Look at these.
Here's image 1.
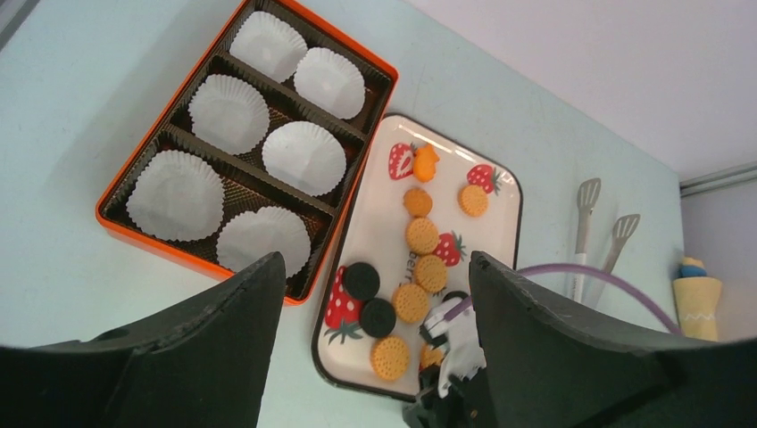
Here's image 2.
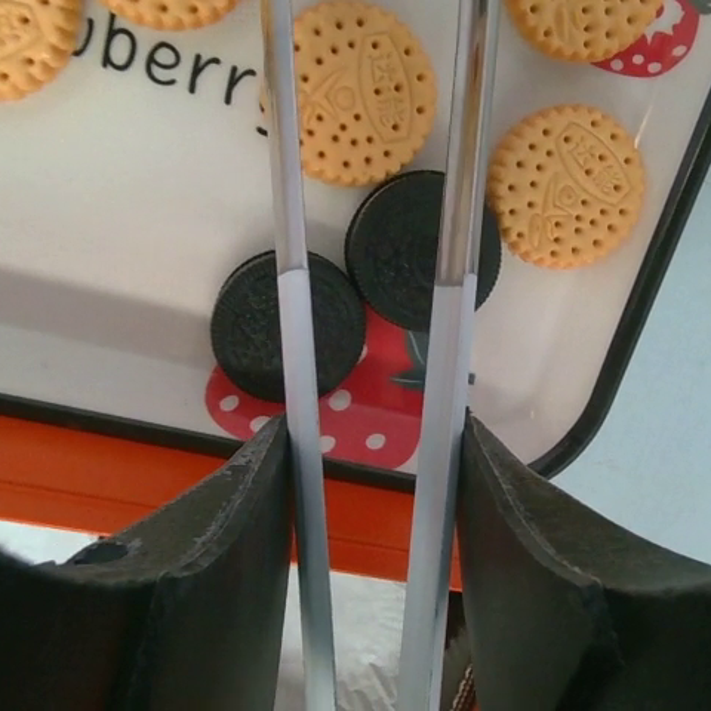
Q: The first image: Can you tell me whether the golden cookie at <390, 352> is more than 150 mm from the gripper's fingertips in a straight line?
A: yes
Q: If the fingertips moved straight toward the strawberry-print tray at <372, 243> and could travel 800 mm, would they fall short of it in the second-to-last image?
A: no
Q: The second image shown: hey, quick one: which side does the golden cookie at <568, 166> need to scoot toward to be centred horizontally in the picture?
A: left
